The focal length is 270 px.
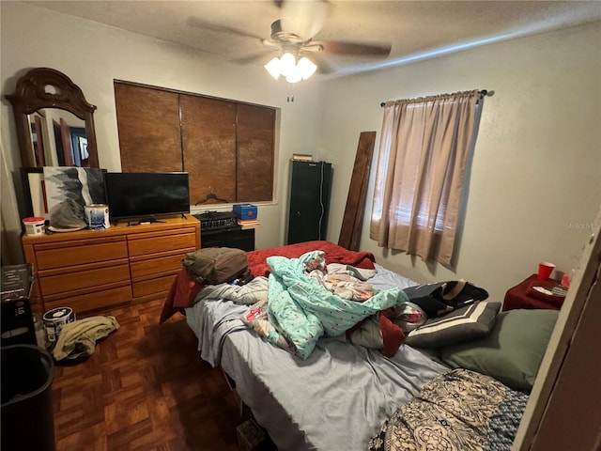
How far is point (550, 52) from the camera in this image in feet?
6.42

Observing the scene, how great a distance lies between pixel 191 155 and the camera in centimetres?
310

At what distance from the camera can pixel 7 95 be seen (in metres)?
2.09

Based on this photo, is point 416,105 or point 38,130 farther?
point 416,105

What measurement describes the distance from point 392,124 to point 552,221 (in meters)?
1.65

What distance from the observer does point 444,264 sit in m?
2.66

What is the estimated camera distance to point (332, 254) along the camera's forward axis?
2.48 meters

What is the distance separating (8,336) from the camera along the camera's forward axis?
4.82 feet

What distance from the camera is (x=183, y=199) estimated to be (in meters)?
2.84

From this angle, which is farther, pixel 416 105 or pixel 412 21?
pixel 416 105

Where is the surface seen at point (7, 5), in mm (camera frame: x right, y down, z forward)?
(-2152, -1620, 2023)

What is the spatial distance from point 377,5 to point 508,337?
2.00 m

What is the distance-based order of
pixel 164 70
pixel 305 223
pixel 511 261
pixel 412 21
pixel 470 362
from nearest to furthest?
pixel 470 362
pixel 412 21
pixel 511 261
pixel 164 70
pixel 305 223

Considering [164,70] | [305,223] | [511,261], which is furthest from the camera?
[305,223]

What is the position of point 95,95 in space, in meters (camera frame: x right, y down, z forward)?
(-1.81, -1.15, 2.43)

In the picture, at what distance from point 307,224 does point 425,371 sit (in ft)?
8.74

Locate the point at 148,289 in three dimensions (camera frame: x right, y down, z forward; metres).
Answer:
(-1.43, 0.60, 2.59)

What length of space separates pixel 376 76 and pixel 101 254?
3.26 m

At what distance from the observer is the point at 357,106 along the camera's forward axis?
3355 mm

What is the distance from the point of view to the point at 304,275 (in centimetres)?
175

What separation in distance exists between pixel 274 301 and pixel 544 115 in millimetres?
2344

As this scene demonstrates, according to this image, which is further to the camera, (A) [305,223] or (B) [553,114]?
(A) [305,223]

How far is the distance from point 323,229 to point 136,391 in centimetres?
283
